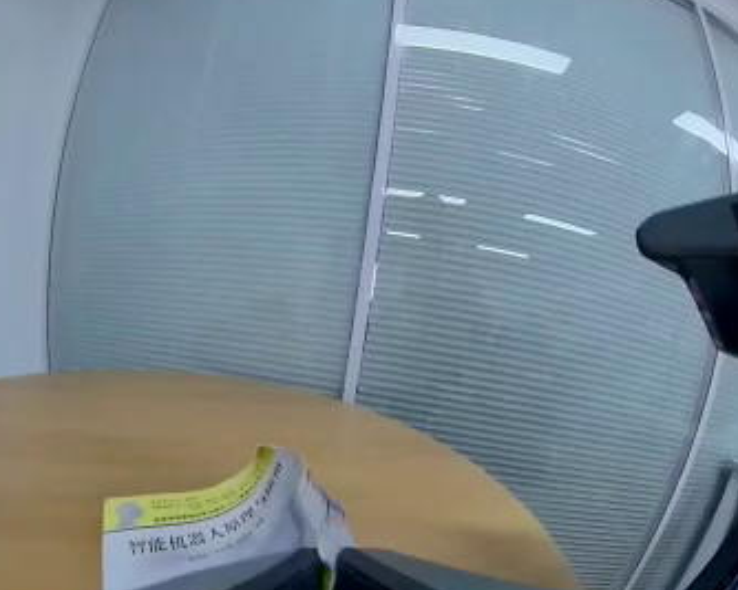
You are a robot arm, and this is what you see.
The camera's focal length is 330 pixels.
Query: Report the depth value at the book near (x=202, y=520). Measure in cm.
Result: That's 20.3 cm.
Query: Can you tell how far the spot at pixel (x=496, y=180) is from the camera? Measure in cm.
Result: It's 86.5 cm away.
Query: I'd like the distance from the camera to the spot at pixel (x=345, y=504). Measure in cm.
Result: About 29.4 cm.
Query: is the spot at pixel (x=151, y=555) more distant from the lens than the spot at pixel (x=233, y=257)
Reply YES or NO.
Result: NO
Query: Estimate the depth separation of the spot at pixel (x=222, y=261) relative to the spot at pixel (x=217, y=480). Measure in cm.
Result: 57.8 cm more distance.
